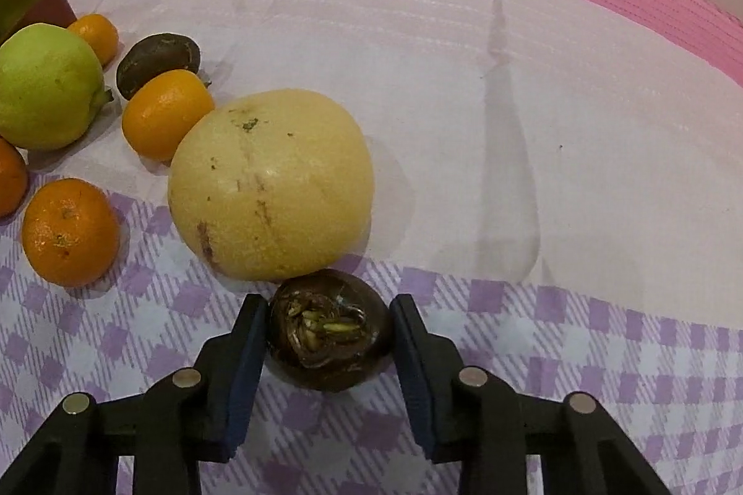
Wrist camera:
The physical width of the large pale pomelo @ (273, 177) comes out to 6.0 cm.
